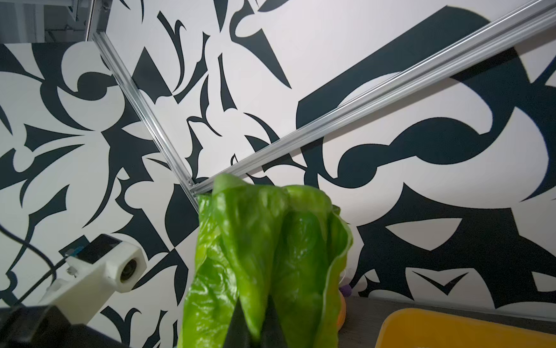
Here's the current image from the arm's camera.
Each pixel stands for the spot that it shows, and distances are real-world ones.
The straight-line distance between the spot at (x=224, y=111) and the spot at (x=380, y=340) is 0.525 m.
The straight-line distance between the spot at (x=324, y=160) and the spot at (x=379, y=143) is 0.106 m.
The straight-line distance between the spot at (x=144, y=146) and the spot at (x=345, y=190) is 0.607 m.
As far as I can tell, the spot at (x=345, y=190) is 0.460 m from the camera.
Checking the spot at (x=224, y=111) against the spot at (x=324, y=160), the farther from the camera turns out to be the spot at (x=224, y=111).
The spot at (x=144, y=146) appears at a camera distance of 0.651 m.
